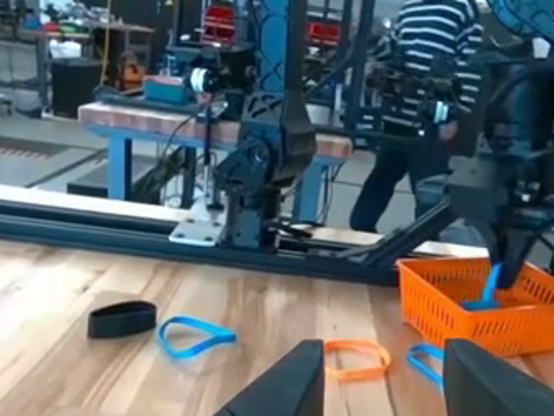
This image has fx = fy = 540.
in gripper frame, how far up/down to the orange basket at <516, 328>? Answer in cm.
14.8 cm down
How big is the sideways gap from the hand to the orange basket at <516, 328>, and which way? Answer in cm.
13.9 cm to the right
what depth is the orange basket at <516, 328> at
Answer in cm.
about 46.2 cm
